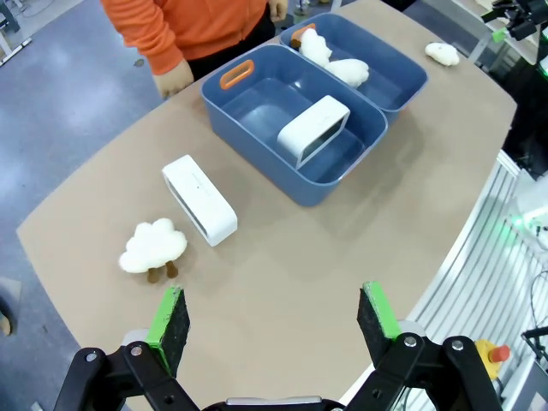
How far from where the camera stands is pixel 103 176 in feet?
1.649

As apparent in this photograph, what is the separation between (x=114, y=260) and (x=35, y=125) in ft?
6.042

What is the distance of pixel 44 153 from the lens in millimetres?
1491

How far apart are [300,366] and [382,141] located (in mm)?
438

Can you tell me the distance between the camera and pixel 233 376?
0.404 m

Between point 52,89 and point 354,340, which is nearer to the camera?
point 354,340

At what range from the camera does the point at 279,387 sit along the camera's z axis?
40.3 centimetres

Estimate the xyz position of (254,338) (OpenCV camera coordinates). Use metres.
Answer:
(-0.028, 0.188, 0.427)

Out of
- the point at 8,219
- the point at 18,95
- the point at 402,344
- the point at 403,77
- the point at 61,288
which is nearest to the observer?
the point at 402,344

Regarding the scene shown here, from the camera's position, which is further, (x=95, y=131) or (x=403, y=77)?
(x=95, y=131)

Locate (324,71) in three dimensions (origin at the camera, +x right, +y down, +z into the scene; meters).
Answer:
(0.092, -0.248, 0.514)

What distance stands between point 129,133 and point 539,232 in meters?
1.062

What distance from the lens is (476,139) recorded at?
0.620 metres

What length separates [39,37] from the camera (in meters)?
1.947

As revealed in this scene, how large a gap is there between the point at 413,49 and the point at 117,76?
1.809 metres

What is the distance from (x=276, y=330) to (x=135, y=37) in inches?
24.14

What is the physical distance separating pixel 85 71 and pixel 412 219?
225.9cm

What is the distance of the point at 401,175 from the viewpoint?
21.89 inches

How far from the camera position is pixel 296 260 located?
0.478 metres

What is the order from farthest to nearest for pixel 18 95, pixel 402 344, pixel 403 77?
pixel 18 95, pixel 403 77, pixel 402 344

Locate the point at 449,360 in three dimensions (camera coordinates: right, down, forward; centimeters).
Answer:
(5.8, 4.9, 8.2)

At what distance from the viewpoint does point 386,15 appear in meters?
0.791

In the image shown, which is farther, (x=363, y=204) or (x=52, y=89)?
(x=52, y=89)
